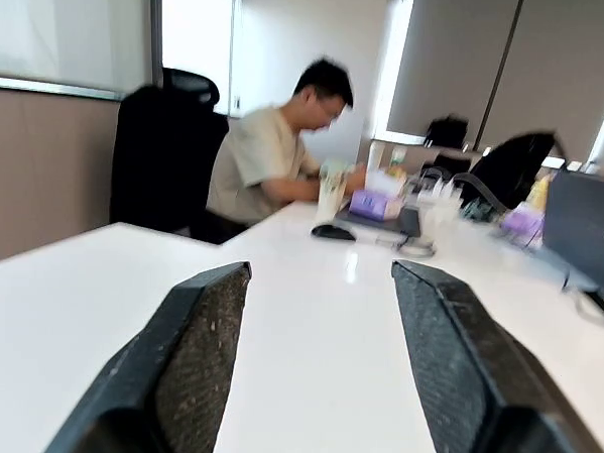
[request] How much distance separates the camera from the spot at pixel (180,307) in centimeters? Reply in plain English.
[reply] Maybe 6.6 centimeters.
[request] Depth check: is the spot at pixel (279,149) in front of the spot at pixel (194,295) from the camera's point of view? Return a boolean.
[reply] False
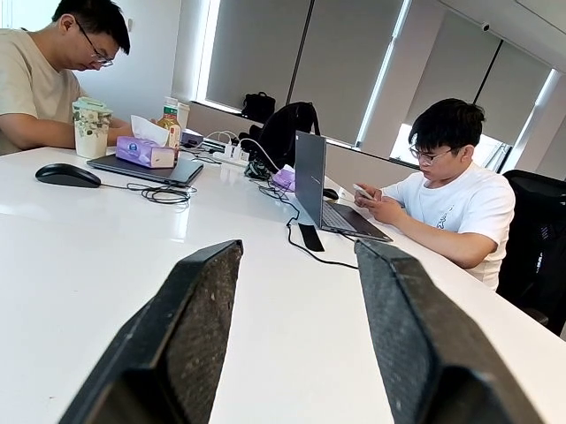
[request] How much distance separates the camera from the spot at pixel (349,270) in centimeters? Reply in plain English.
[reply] Maybe 54.4 centimeters.
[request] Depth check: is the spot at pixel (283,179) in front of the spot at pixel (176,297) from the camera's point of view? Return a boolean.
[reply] False
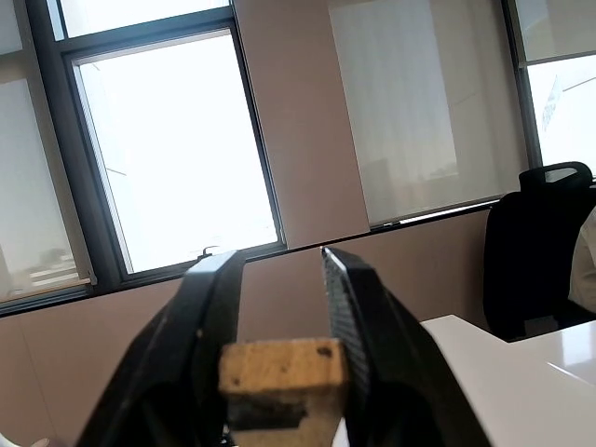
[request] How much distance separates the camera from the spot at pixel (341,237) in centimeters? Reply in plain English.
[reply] Maybe 148.2 centimeters.
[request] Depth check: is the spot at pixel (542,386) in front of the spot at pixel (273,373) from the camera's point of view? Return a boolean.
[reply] False
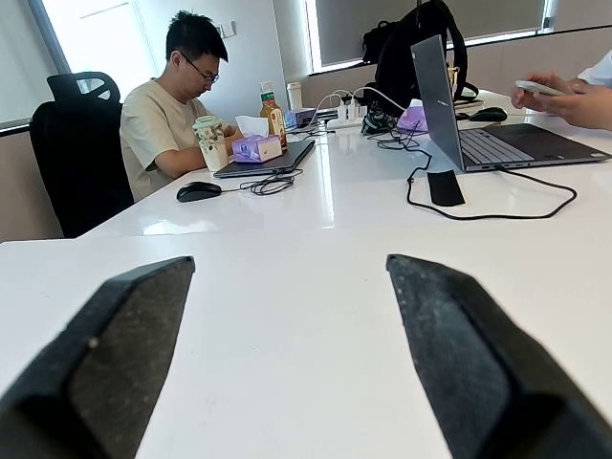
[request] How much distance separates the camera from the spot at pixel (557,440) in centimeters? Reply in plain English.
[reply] Maybe 4.5 centimeters.
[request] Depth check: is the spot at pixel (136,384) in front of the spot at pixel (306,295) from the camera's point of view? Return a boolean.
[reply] True
